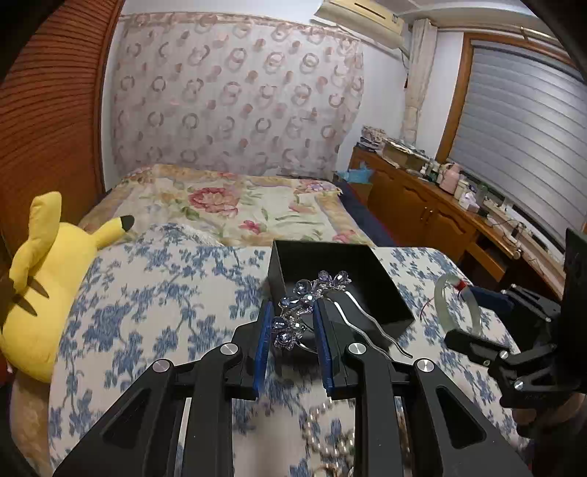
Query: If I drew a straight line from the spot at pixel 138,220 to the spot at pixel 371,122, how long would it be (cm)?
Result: Around 226.2 centimetres.
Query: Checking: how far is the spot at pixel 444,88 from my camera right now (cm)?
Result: It's roughly 131.7 centimetres from the lens.
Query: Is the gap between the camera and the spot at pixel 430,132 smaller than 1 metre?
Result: No
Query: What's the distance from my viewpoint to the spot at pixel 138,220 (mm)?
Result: That's 711 millimetres.
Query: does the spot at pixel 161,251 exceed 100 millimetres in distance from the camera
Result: Yes
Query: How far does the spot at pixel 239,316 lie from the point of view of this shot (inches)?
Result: Somewhere near 9.1 inches.
